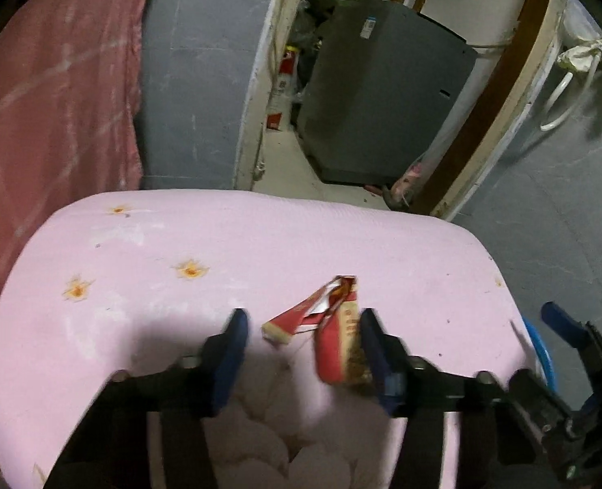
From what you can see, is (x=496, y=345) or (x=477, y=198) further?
(x=477, y=198)

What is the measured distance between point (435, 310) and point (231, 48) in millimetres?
480

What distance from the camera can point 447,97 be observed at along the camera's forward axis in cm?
80.0

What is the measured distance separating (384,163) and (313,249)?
1.040 m

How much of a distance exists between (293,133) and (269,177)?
0.487 m

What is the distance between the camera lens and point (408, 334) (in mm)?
142

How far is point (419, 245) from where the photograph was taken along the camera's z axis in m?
0.200

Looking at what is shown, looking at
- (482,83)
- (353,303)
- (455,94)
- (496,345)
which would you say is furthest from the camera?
(455,94)

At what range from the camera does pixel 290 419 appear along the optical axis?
96mm

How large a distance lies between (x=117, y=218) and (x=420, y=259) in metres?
0.225

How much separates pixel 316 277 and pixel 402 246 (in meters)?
0.086

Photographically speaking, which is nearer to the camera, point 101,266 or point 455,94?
point 101,266

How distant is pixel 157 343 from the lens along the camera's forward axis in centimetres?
9.5

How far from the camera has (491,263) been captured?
0.701ft

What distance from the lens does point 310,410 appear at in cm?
10.2

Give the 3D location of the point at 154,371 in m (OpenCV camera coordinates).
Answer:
(-0.066, 0.056, 0.086)

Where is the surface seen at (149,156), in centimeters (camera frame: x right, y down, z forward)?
(-32.7, -19.2, 44.4)

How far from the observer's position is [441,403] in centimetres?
5.5

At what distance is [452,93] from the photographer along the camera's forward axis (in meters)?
0.783

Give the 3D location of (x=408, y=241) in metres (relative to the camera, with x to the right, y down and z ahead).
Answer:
(0.092, -0.003, 0.200)

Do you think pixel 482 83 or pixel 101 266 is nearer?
pixel 101 266

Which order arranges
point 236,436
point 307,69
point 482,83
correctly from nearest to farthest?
1. point 236,436
2. point 482,83
3. point 307,69

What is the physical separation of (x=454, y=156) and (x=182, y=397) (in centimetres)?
96.4
